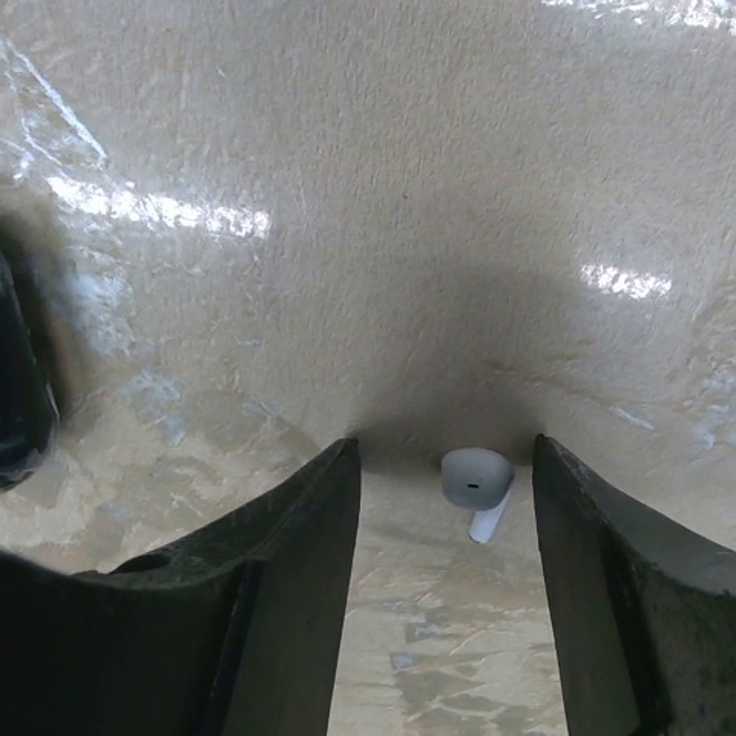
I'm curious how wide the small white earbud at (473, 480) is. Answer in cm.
about 1.6 cm
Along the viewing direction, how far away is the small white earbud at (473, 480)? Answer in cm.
about 14.9 cm
